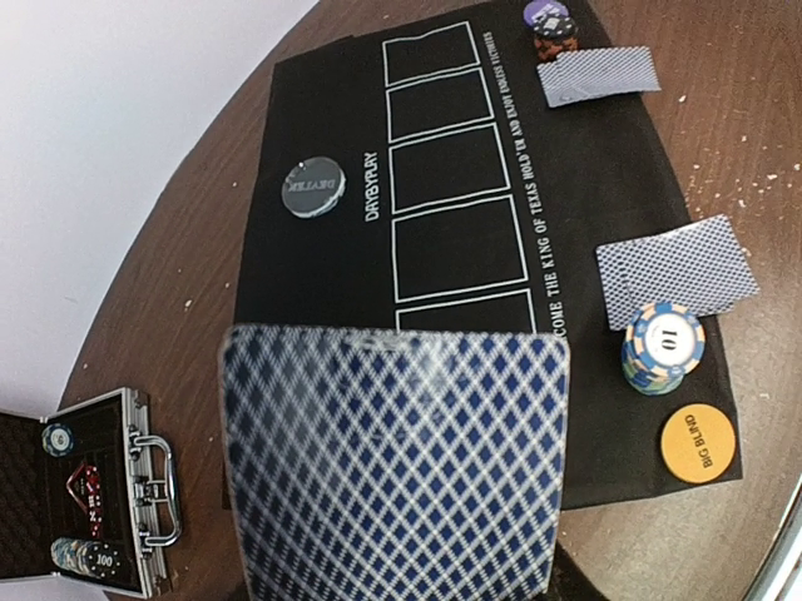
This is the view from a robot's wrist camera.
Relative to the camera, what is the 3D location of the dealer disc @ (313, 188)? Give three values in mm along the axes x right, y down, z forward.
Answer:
(-88, -110, 357)
